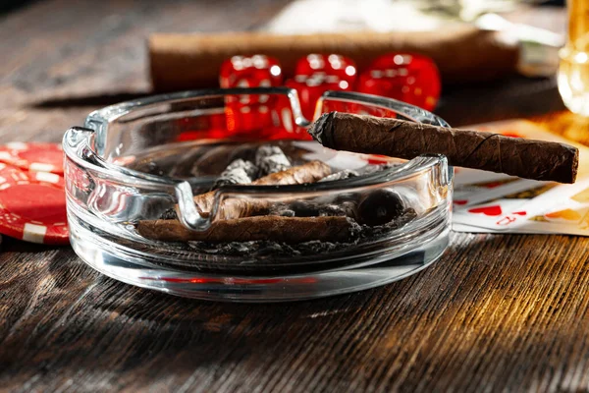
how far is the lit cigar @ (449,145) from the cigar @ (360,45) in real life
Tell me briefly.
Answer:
The distance is about 188 mm.
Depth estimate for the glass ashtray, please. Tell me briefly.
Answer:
It's roughly 295 mm from the lens.
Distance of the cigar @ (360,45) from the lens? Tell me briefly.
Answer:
It's roughly 489 mm from the lens.
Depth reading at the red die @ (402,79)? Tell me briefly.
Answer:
Roughly 443 mm.
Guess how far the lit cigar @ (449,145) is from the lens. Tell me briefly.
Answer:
Roughly 307 mm.
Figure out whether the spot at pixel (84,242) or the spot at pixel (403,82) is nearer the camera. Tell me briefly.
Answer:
That's the spot at pixel (84,242).
